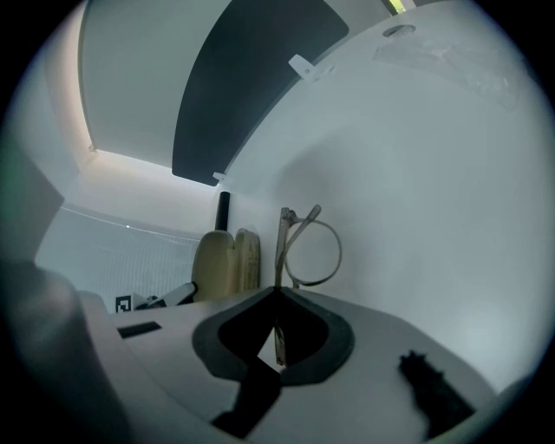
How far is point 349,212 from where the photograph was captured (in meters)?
0.118

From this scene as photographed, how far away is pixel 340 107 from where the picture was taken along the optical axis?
14.0 centimetres

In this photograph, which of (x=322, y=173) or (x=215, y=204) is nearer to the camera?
(x=322, y=173)

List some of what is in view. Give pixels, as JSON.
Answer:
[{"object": "counter", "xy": [434, 190]}, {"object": "glasses", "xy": [284, 246]}]

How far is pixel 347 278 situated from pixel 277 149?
0.836 ft

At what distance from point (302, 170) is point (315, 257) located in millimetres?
120

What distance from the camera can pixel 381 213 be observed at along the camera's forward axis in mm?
94

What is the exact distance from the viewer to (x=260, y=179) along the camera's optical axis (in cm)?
27.5

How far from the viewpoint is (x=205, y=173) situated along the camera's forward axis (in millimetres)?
554

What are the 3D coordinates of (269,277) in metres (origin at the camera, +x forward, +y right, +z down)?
(0.192, -0.015, 0.086)

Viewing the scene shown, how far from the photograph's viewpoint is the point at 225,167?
0.543m

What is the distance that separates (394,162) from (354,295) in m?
0.124

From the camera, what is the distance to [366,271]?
9.6 centimetres

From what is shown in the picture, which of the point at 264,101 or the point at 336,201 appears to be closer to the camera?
the point at 336,201

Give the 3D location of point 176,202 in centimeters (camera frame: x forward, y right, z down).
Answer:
(72.4, -67.3, -12.3)

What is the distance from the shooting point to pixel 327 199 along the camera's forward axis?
14.0cm

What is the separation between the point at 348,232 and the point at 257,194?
20.2 centimetres

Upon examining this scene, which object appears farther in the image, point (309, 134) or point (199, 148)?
point (199, 148)
